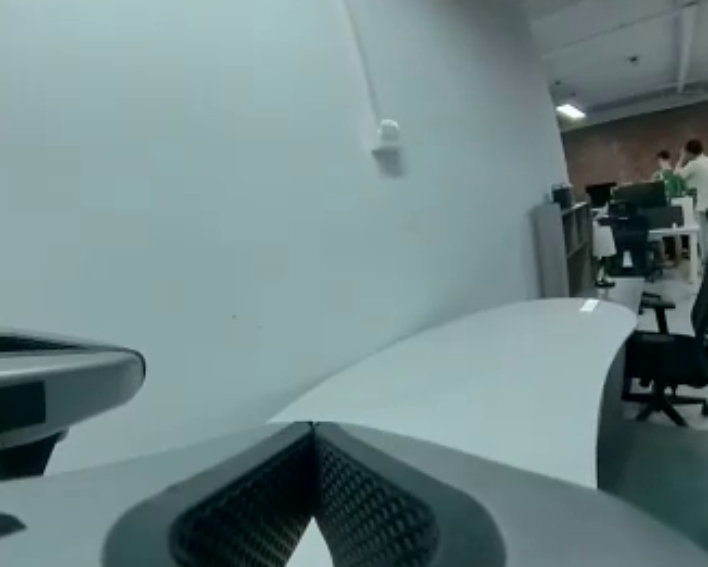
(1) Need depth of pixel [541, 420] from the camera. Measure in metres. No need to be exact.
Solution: around 0.49 m
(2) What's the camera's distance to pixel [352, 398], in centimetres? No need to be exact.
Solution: around 67 cm
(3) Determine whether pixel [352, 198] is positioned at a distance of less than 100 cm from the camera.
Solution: yep
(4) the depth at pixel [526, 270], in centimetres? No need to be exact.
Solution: around 153 cm
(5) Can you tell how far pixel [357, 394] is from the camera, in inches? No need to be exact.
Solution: around 27 in
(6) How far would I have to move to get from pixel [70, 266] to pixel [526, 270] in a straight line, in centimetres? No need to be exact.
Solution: around 170 cm
